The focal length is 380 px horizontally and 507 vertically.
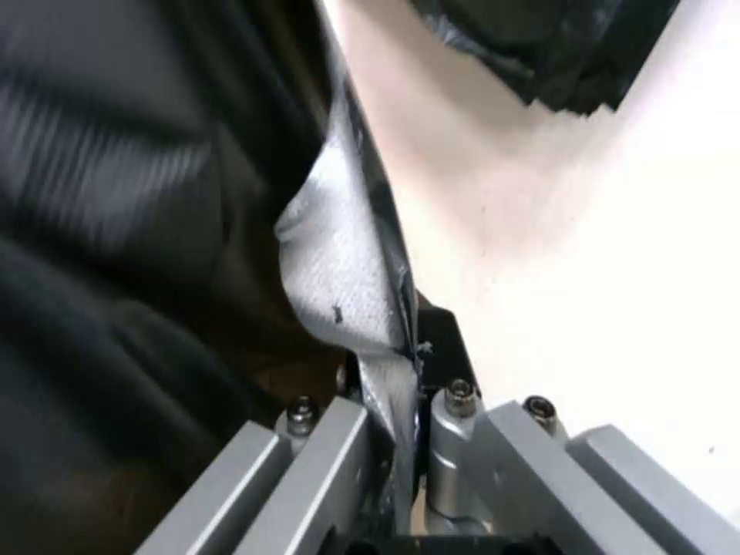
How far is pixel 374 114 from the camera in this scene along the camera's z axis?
1.483 feet

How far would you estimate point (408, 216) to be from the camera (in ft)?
1.611

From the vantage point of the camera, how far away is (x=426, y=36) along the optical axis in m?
0.367

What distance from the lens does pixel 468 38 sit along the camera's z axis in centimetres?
26.4

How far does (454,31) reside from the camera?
266 millimetres
